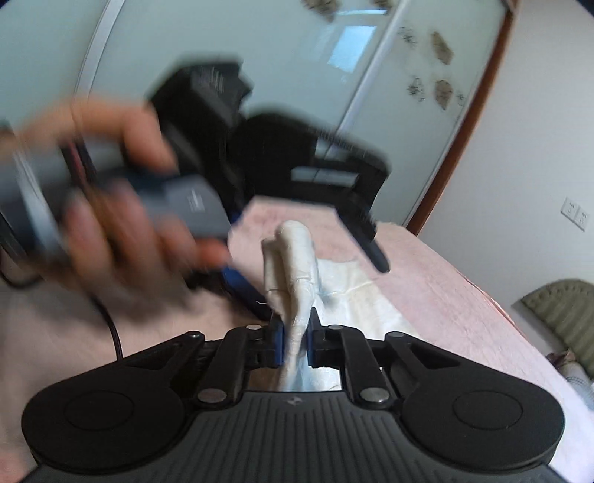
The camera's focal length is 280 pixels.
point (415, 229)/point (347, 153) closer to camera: point (347, 153)
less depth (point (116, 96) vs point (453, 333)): point (453, 333)
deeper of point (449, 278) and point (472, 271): point (472, 271)
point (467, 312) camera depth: 0.461 metres
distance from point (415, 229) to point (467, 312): 1.275 metres
